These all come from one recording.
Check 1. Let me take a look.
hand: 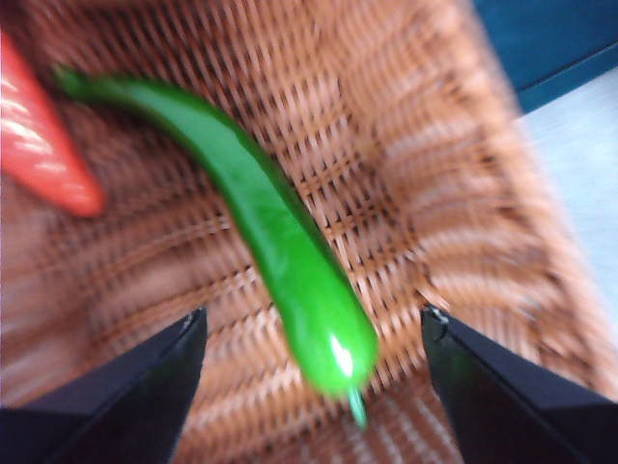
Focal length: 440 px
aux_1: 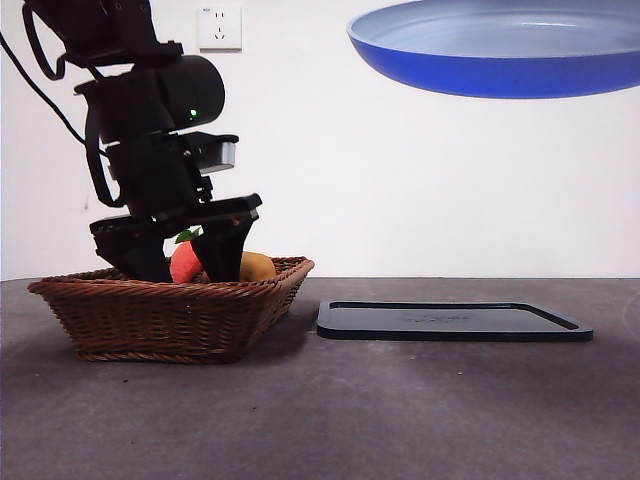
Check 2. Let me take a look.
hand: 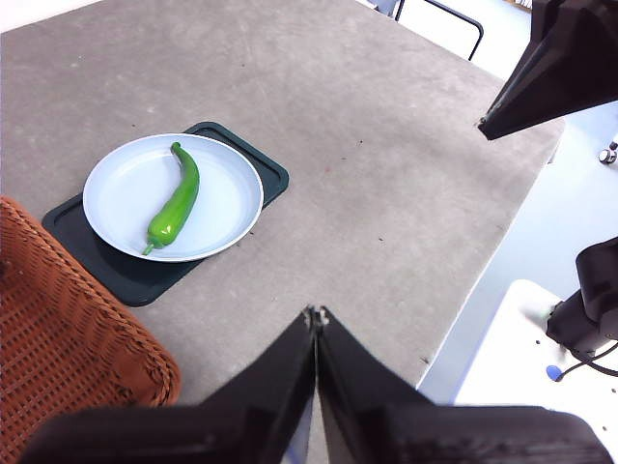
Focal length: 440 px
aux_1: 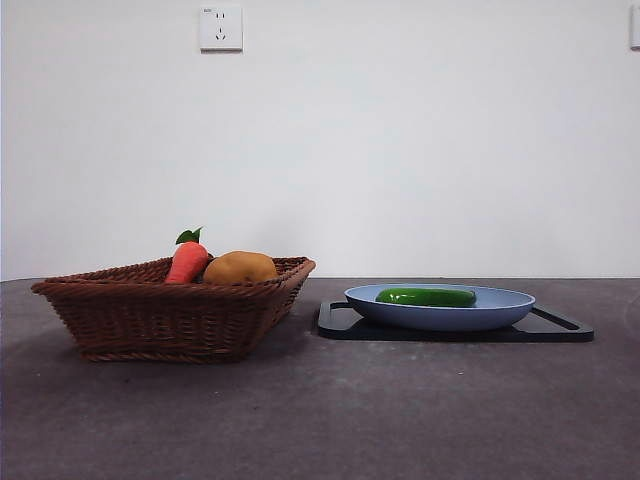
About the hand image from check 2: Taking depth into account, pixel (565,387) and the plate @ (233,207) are 0.438 m apart.
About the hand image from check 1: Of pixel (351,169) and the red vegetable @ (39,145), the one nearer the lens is the red vegetable @ (39,145).
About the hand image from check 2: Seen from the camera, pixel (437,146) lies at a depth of 0.710 m.
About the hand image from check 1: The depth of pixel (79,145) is 0.183 m.
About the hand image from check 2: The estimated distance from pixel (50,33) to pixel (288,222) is 0.513 m.
